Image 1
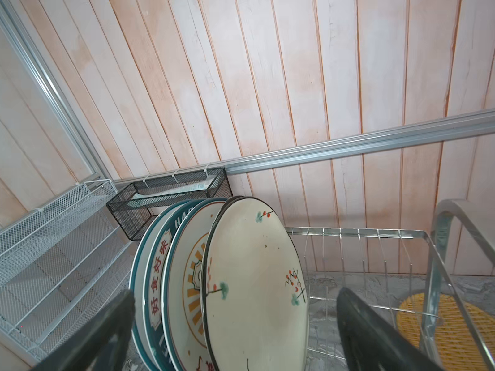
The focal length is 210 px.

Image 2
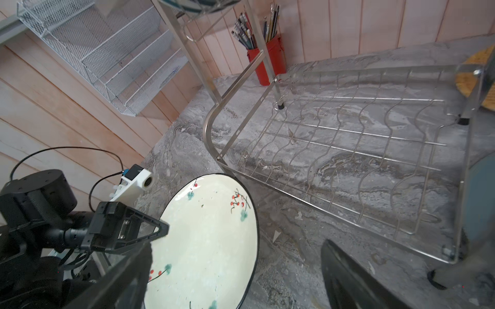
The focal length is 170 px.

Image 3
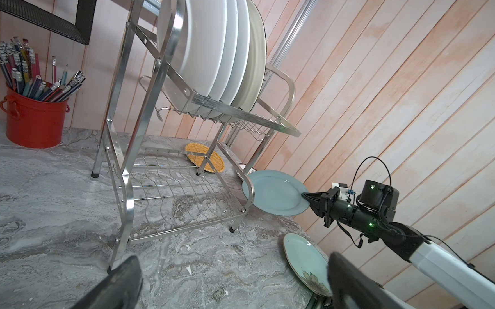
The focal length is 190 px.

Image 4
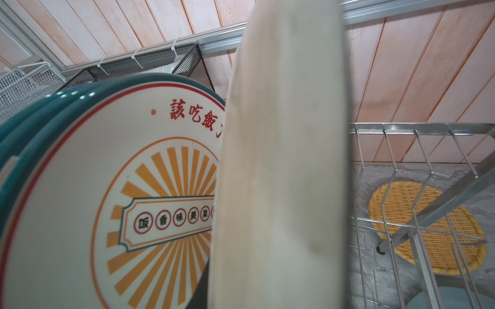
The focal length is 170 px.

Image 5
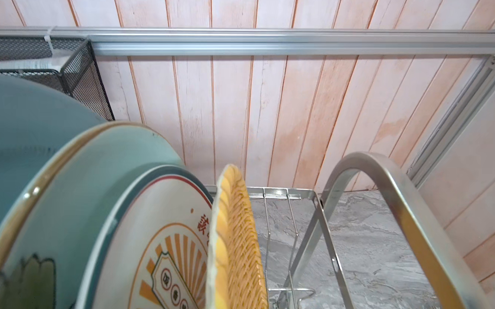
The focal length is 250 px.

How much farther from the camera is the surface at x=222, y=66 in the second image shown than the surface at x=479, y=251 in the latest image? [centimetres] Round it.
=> 19 cm
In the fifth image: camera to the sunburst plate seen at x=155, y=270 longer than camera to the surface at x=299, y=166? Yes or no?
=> no
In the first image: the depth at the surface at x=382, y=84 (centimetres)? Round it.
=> 43 cm
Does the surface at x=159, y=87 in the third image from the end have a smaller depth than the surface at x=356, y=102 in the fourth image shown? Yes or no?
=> yes
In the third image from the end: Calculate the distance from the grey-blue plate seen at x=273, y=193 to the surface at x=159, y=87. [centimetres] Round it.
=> 50 cm
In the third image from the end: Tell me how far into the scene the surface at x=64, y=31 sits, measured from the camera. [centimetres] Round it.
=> 32 cm
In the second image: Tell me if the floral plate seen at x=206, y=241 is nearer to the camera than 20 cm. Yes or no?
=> no
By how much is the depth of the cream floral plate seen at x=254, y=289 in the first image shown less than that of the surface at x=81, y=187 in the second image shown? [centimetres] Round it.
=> 34 cm
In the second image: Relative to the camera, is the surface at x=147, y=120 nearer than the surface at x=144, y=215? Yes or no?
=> no
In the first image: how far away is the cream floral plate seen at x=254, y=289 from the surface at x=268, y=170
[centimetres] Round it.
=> 36 cm
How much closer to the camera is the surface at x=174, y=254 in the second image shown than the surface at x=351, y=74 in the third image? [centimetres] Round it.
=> 54 cm
